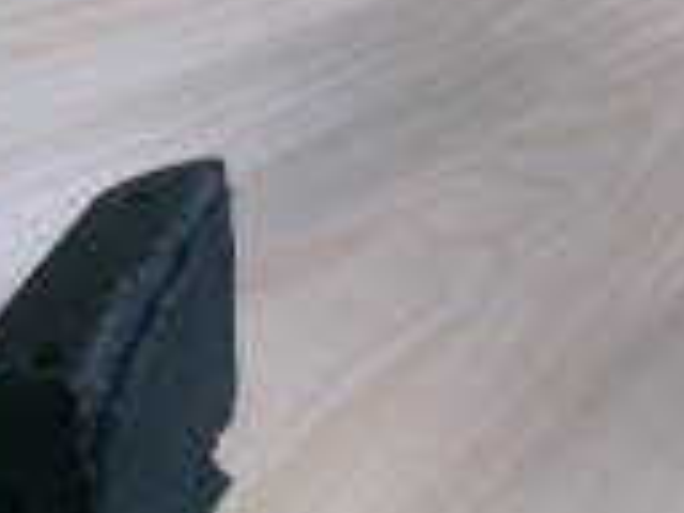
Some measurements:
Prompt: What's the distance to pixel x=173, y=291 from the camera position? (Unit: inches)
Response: Approximately 3.3 in.

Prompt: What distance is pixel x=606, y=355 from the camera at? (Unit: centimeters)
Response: Approximately 34.3 cm.

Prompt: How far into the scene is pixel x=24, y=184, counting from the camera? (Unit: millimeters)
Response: Approximately 287 mm.

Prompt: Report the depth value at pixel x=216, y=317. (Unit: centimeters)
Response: Approximately 9.5 cm.

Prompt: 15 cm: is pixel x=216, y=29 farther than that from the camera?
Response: Yes.

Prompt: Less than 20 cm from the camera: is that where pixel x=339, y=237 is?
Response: No.

